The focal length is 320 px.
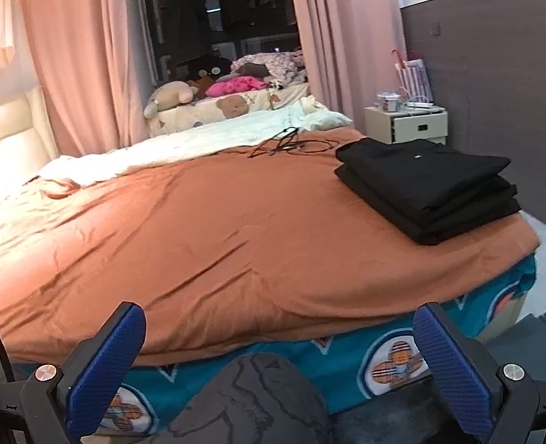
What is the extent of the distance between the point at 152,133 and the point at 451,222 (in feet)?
6.574

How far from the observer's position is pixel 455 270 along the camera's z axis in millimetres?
518

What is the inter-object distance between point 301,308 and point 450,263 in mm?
280

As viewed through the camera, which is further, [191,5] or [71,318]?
[191,5]

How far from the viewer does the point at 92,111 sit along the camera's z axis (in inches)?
72.74

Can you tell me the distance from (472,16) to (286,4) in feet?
4.569

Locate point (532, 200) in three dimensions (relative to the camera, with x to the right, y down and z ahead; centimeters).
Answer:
(132.9, -9.6, 127.4)

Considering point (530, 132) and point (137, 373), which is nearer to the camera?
point (137, 373)

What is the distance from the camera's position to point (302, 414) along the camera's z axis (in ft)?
1.210

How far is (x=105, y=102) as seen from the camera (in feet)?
5.960

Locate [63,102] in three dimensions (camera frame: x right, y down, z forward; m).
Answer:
(-1.429, -0.796, 1.767)

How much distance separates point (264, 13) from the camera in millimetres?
2161

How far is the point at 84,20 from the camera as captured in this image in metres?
1.530

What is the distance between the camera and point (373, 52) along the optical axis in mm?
2020

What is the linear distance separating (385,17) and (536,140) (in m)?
1.439

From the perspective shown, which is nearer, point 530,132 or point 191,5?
point 530,132

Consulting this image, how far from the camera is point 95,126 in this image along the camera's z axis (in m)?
1.890
